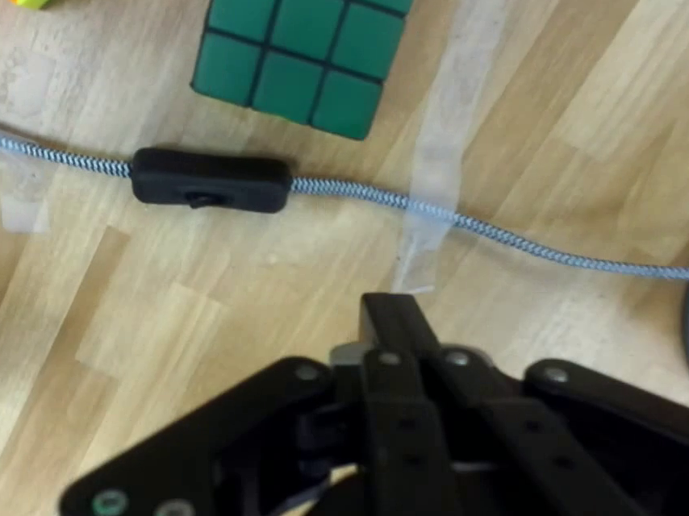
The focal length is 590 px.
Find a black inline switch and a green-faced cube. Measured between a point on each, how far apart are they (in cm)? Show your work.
Black inline switch: at (210, 181), depth ≈ 21.6 cm
Green-faced cube: at (302, 42), depth ≈ 16.8 cm
Gap across the image ≈ 4.6 cm
Depth gap = 21.6 - 16.8 = 4.8 cm
Distance = √(gap across the image² + depth gap²) = √(4.6² + 4.8²) = 6.6 cm
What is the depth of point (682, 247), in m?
0.252
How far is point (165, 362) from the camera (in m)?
0.262
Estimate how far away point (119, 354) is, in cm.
26.0
